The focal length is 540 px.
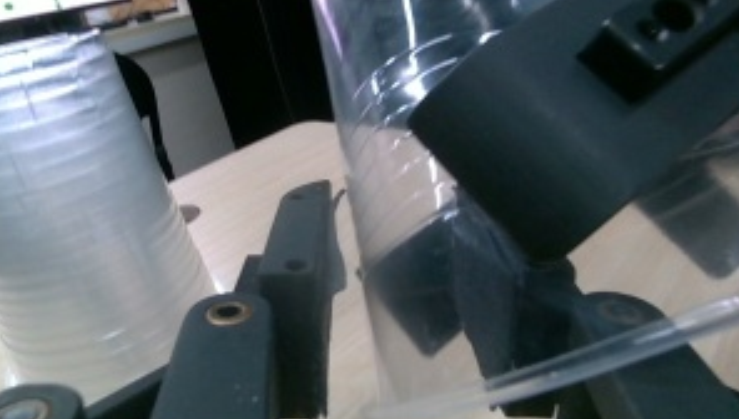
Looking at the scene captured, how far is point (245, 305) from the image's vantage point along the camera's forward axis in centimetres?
7.7

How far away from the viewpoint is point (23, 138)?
0.421ft

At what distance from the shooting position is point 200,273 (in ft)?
0.565

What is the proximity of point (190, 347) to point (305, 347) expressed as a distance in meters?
0.021

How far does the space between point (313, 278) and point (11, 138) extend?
3.73 inches

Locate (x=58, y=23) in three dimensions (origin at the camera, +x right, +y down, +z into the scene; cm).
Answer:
(-100.1, -59.8, 166.8)

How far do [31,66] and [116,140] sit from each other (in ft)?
0.089

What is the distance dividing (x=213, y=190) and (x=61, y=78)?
1.314ft

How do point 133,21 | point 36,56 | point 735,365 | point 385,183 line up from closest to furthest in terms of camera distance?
point 385,183
point 36,56
point 735,365
point 133,21

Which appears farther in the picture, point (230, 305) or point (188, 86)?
point (188, 86)

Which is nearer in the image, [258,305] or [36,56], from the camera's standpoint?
[258,305]

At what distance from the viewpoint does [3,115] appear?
0.414 feet

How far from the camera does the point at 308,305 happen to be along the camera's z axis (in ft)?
0.275

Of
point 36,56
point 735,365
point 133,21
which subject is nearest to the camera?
point 36,56

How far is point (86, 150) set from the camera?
0.137m

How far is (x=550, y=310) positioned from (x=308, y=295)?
3.6cm

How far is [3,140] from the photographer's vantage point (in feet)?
0.416

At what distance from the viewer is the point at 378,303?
9.8 cm

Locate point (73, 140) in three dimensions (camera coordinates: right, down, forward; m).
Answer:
(-0.076, -0.018, 0.134)

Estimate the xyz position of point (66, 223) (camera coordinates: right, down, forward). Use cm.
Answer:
(-7.8, 0.4, 13.5)

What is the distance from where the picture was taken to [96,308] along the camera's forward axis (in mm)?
142

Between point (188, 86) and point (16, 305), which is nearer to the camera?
point (16, 305)

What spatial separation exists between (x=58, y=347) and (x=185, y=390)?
0.333ft
